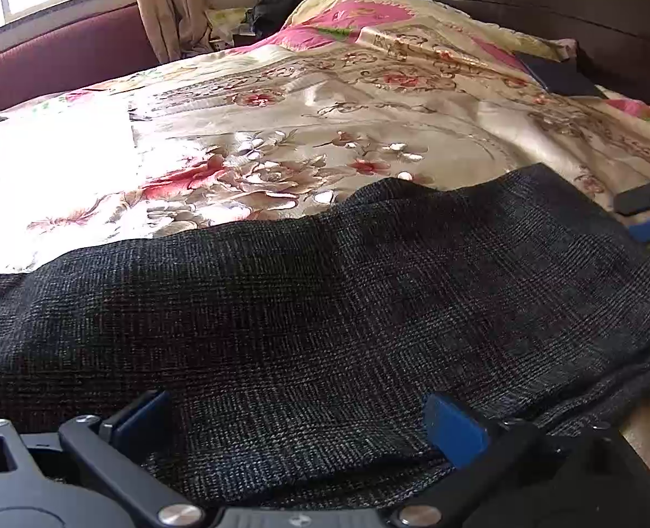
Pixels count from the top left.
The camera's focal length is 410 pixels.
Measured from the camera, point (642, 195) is 0.21 m away.
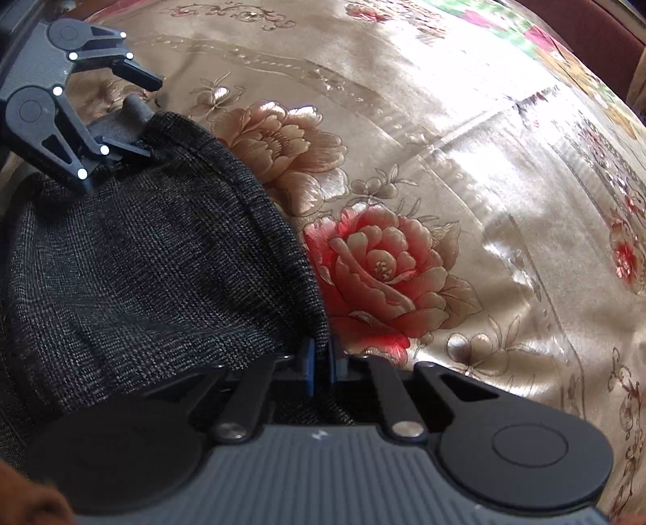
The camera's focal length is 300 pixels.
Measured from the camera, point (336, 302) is 0.16 m away.
